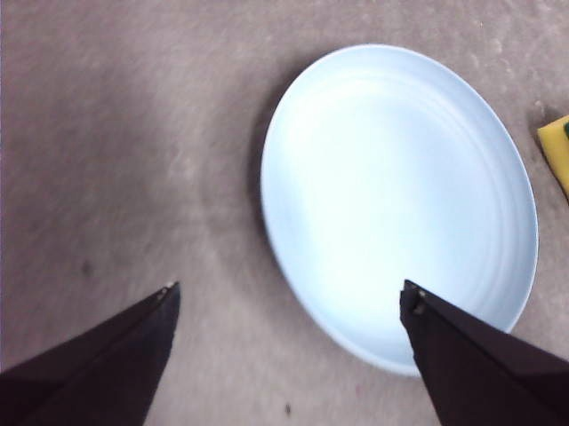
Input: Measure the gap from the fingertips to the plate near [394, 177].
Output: Looks like 6.6 in.
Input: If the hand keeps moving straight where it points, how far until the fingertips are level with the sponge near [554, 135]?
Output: Around 8.4 in to go.
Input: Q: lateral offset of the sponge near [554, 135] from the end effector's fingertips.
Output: For the sponge near [554, 135]: 8.3 in to the right.
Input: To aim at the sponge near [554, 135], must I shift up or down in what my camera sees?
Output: The gripper should go up.
